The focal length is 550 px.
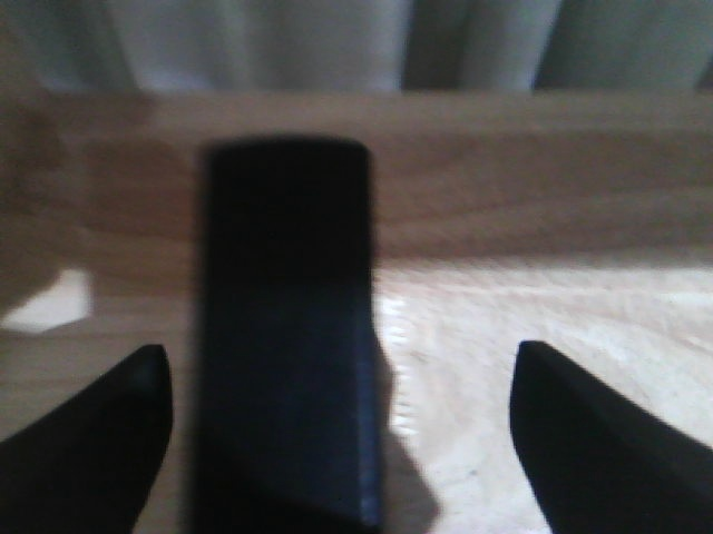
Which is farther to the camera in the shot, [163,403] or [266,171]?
[266,171]

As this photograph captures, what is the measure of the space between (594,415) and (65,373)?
0.526 ft

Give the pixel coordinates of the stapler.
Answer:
[284, 335]

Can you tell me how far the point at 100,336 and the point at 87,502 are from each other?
11.3 centimetres

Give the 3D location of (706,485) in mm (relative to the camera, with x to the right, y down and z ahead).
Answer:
(46, 30, 70)

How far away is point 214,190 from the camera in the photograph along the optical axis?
0.445ft

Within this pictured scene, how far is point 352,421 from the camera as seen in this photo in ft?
0.376

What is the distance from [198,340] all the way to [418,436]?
0.087 metres

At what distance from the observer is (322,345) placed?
0.120 m

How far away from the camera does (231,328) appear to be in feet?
0.393

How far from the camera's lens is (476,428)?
0.578ft

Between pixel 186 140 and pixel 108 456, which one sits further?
pixel 186 140

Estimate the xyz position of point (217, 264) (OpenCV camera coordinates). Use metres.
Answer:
(-0.028, 0.004, 0.127)

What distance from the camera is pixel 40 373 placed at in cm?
18.1

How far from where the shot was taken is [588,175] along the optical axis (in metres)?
0.227

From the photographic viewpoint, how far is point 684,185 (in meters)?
0.225

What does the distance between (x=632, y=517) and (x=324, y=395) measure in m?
0.058

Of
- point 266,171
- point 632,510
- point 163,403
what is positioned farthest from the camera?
point 266,171
